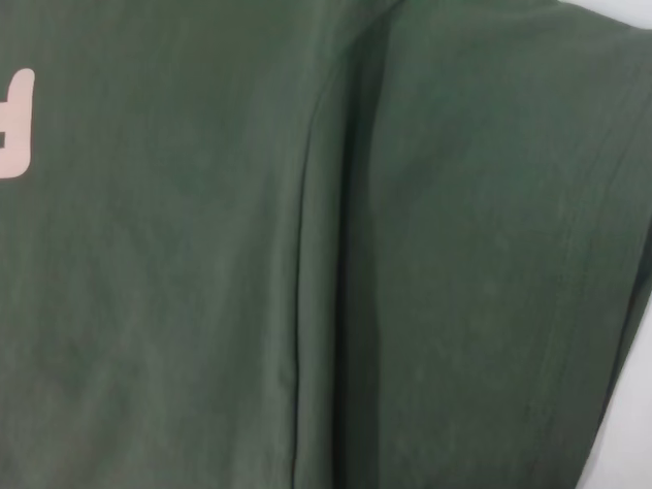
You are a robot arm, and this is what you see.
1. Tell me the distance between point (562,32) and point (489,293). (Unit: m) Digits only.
0.088
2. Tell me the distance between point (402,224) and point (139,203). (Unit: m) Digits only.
0.102
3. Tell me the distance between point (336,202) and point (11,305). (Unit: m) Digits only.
0.142
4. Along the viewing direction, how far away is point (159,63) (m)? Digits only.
0.251
